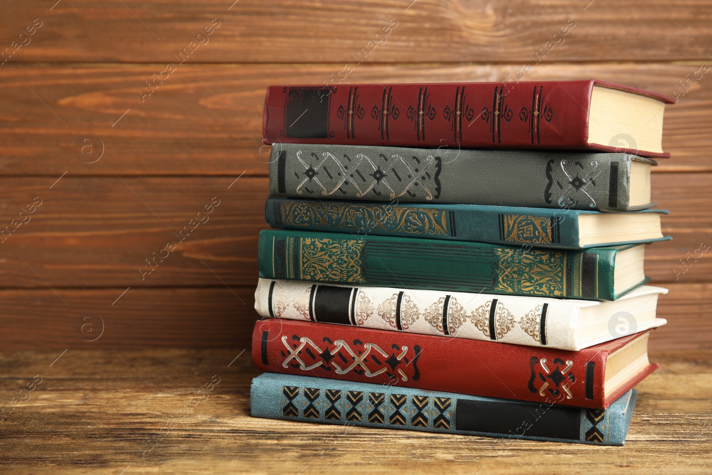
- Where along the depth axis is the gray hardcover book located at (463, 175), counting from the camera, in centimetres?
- 50.0 cm.
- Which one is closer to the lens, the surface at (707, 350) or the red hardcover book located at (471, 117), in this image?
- The red hardcover book located at (471, 117).
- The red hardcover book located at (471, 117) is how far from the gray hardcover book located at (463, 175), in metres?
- 0.032 m.
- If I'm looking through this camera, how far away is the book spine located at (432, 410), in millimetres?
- 501 mm.
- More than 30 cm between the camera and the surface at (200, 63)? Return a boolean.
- True
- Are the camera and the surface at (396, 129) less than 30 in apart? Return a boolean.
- True
